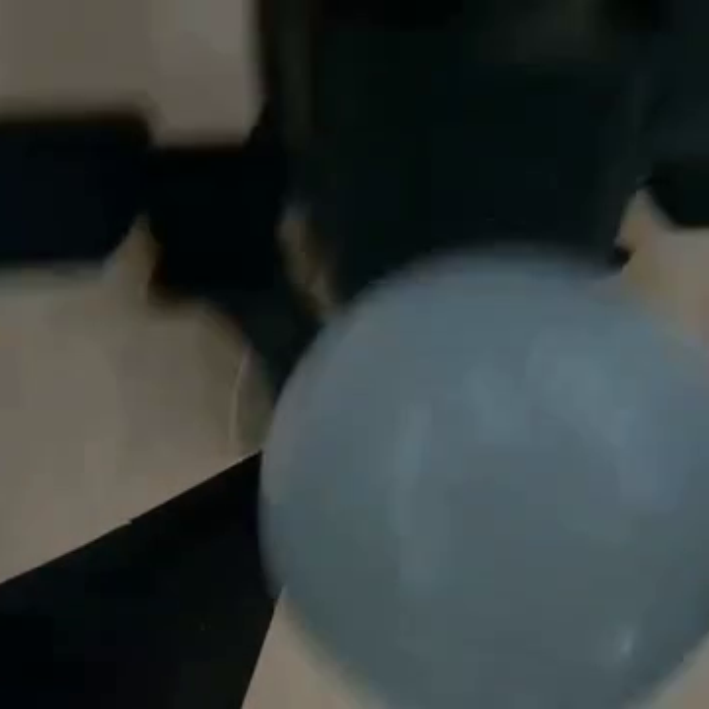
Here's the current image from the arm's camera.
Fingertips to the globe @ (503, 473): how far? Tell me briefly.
The Euclidean distance from the gripper fingertips to the globe @ (503, 473) is 4 centimetres.
